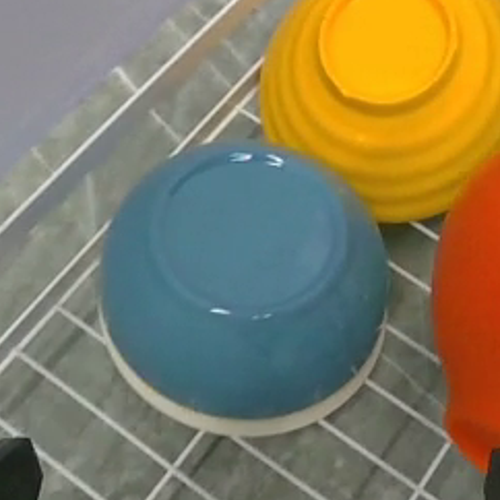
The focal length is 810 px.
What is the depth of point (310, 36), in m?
0.344
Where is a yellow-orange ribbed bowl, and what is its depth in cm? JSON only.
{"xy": [401, 71], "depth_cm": 32.4}
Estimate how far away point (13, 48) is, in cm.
37.3
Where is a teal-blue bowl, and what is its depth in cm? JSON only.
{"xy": [244, 267], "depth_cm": 28.9}
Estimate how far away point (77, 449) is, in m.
0.365
